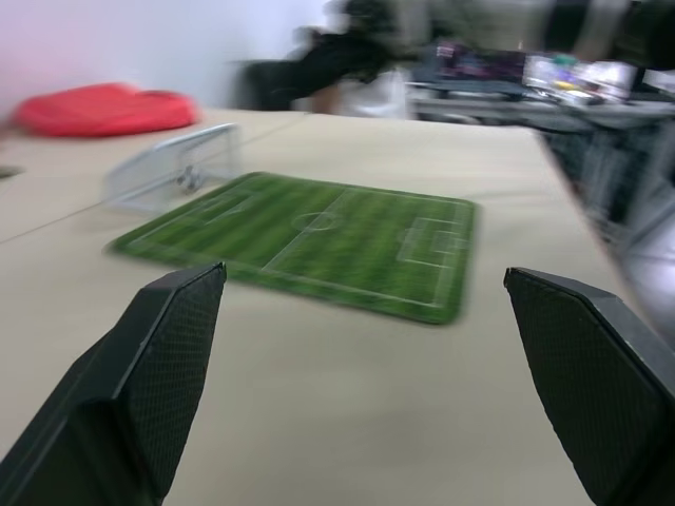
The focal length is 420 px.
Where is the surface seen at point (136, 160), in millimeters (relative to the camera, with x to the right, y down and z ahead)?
(-162, -76, 335)

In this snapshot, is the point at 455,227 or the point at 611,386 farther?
the point at 455,227

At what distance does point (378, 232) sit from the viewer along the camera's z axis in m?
0.313

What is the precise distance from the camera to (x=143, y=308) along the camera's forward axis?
7.0 centimetres

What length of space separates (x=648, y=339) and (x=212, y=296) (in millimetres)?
81

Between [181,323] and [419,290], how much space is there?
0.590ft

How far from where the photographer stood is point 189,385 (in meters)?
0.077

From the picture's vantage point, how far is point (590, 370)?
0.227 ft

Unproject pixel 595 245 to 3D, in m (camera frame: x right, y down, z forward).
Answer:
(0.190, -0.007, 0.303)

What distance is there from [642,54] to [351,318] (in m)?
0.304

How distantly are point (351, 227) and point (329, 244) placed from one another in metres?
0.036

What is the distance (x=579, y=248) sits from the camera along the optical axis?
29.8cm

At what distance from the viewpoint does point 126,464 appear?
0.060 meters

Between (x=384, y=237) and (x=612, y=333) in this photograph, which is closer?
(x=612, y=333)

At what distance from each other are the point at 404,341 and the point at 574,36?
28.6cm

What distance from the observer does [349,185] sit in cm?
41.4

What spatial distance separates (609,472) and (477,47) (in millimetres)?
343

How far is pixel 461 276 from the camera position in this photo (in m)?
0.253

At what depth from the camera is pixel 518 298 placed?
0.321 ft

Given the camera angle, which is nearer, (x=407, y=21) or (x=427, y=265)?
(x=427, y=265)

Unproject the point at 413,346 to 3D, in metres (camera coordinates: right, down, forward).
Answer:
(0.036, 0.043, 0.194)

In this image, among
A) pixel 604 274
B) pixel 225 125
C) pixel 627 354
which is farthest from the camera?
pixel 225 125

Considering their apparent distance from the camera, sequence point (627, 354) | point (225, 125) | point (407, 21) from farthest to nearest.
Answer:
point (225, 125) > point (407, 21) > point (627, 354)
